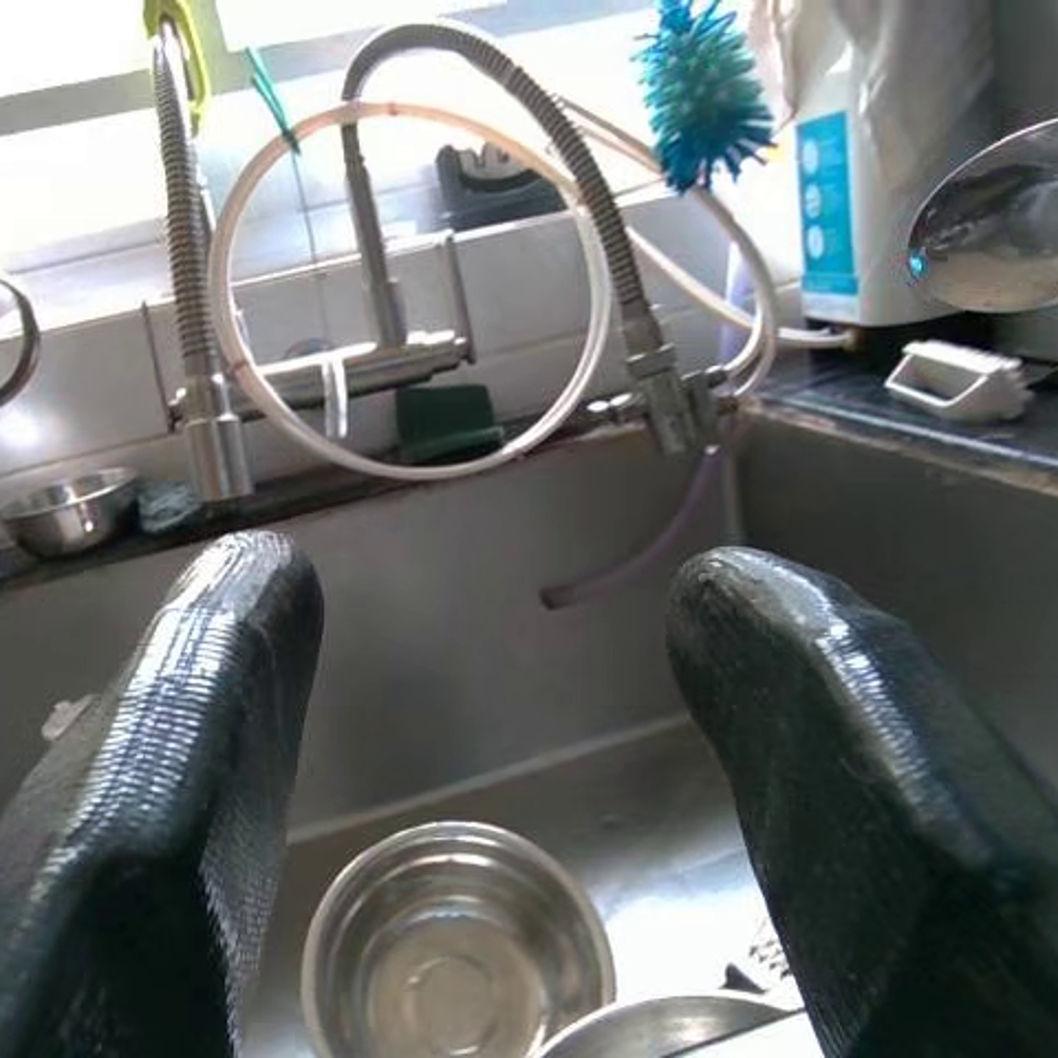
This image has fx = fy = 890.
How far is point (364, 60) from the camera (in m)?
0.492
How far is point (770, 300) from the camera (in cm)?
47.0
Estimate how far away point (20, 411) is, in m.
0.543
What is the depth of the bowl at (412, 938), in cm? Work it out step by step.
Real size: about 14.5 cm
Opposite edges: (307, 938), (607, 938)
Apparent size = 607 - 307 = 300 px
Depth = focal length * real size / apparent size = 890 * 14.5 / 300 = 43.0 cm
